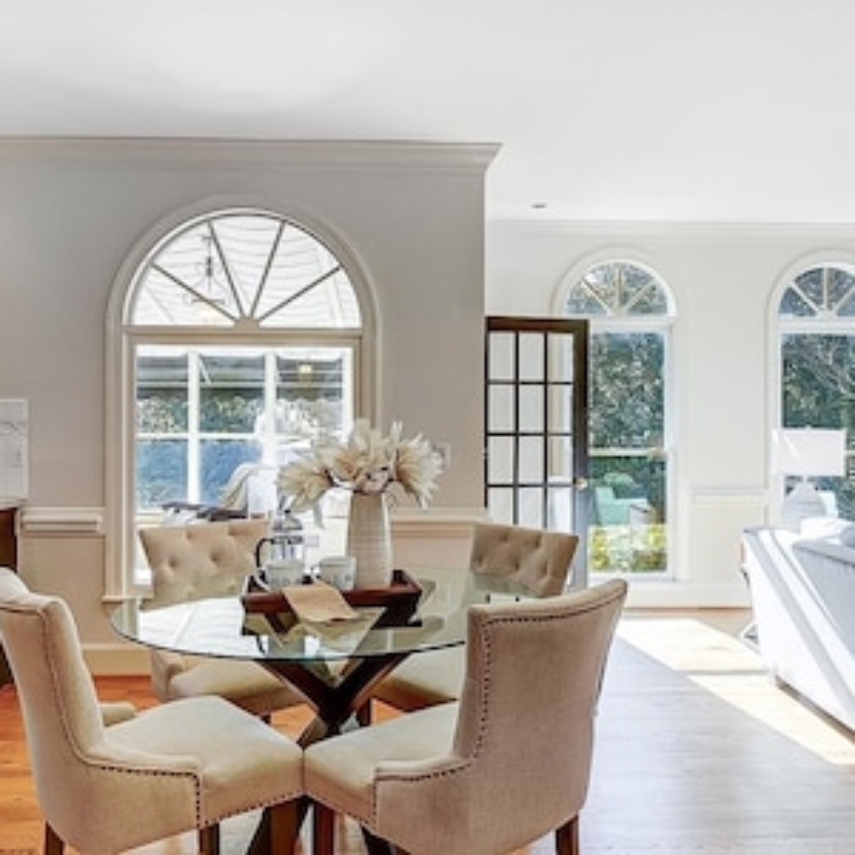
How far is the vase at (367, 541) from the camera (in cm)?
257.2
